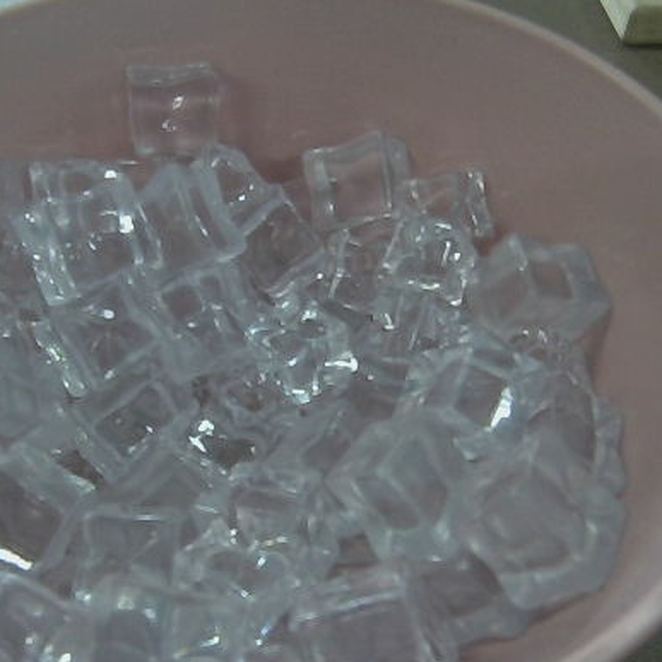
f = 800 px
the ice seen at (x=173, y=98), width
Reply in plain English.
Roughly 0.024 m.
